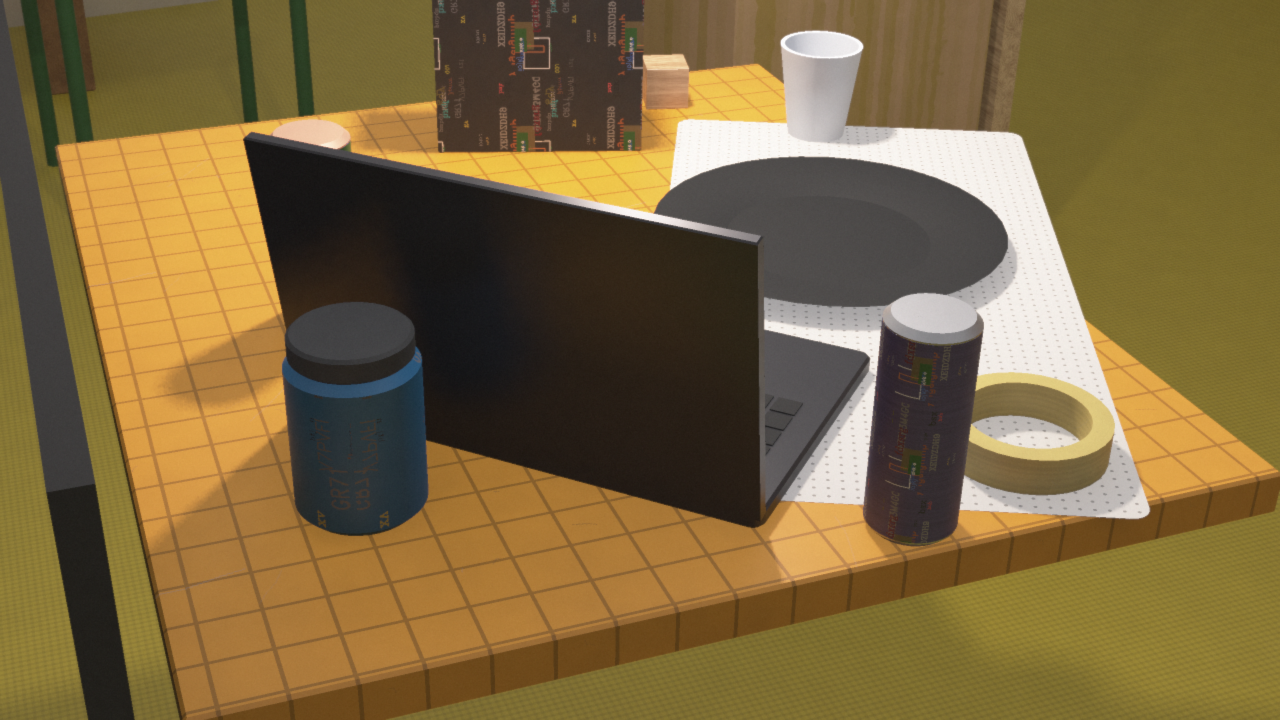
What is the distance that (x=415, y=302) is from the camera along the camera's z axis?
0.955m

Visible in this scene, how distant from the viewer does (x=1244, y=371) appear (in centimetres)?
260.1

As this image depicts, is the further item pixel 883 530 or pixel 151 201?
pixel 151 201

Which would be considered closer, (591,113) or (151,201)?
(151,201)

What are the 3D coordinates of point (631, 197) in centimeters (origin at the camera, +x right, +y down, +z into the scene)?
(-0.7, -12.8, 134.3)

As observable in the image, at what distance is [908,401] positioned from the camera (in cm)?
89.3

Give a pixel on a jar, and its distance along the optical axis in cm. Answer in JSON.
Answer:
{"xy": [355, 418], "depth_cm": 89.6}

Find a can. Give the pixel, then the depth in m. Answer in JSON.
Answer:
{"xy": [921, 418], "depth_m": 0.895}

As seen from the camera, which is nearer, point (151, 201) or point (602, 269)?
point (602, 269)

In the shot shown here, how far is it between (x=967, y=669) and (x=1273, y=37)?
2.550m

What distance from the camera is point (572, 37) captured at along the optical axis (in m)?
1.373

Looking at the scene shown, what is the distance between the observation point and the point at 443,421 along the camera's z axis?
1.006 metres

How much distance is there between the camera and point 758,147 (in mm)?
1437

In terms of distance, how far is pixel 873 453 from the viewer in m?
0.928

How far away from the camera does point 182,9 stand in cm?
402.0

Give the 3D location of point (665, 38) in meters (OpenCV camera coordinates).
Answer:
(0.039, -0.492, 2.608)

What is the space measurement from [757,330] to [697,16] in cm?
168.4

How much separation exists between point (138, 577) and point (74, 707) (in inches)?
9.44

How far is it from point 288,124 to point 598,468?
0.325m
